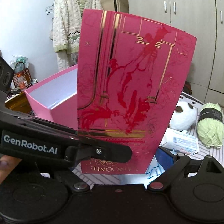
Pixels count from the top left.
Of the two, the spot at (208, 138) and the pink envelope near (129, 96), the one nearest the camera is the pink envelope near (129, 96).
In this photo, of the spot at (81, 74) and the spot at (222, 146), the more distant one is the spot at (222, 146).
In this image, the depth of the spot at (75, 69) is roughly 45 centimetres.
